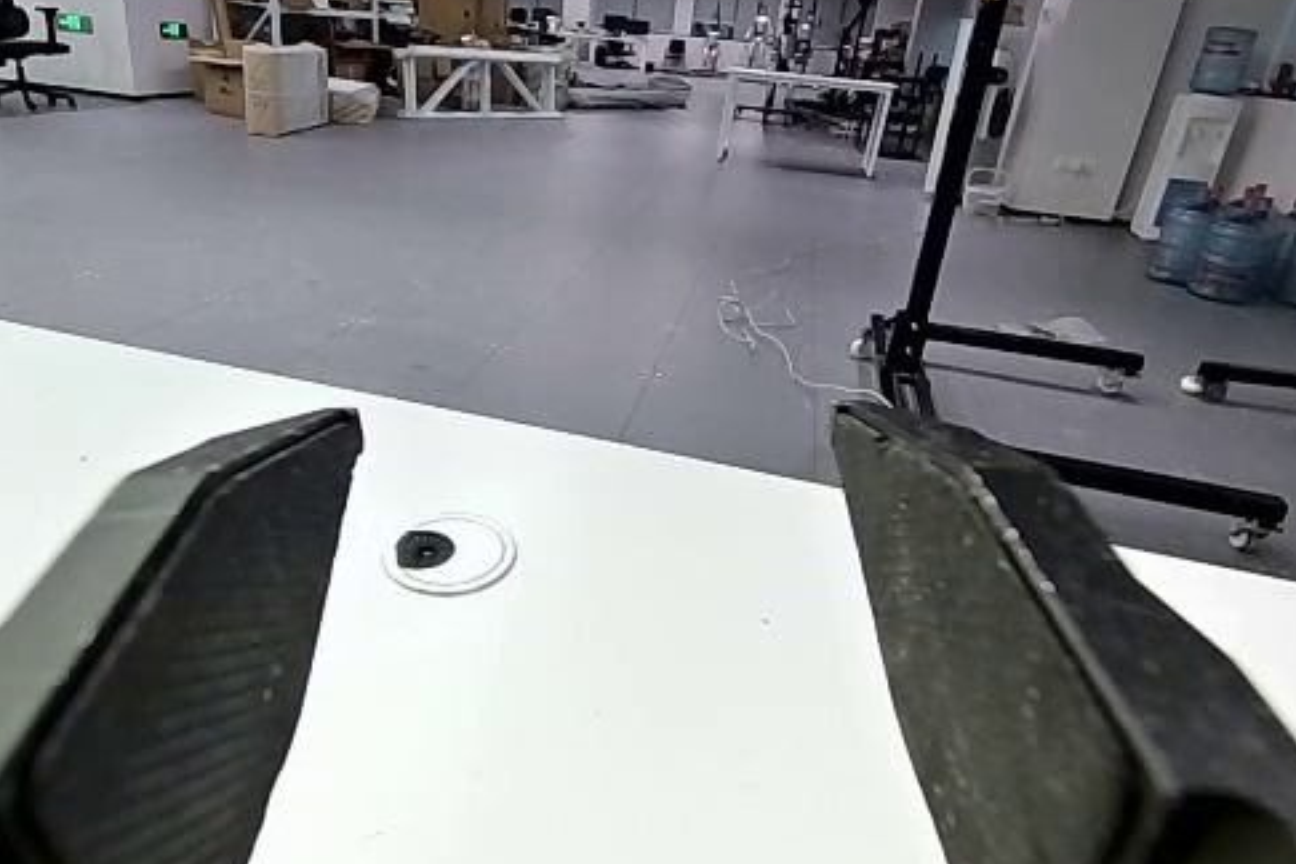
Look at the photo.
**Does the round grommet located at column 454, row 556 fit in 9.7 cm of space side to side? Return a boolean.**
True

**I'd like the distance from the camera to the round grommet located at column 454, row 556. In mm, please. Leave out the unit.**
371

